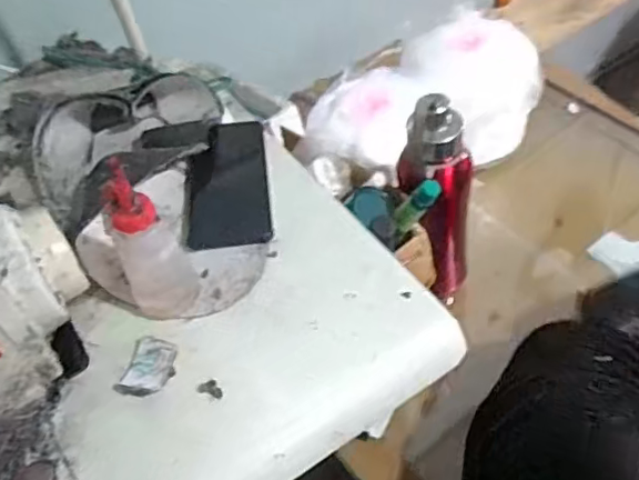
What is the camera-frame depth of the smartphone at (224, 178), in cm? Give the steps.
Opposite edges: (229, 123), (229, 247)
Physical size across the view ≈ 12.2 cm
Size in the image = 247 − 123 = 124 px
Focal length ≈ 630 px
Distance = focal length × physical size / size in the image = 630 × 12.2 / 124 = 62.0 cm
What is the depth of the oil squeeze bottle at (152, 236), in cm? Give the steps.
Opposite edges: (110, 161), (184, 312)
Physical size across the view ≈ 13.1 cm
Size in the image = √((184 − 110)² + (312 − 161)²) = 168 px
Distance = focal length × physical size / size in the image = 630 × 13.1 / 168 = 49.1 cm
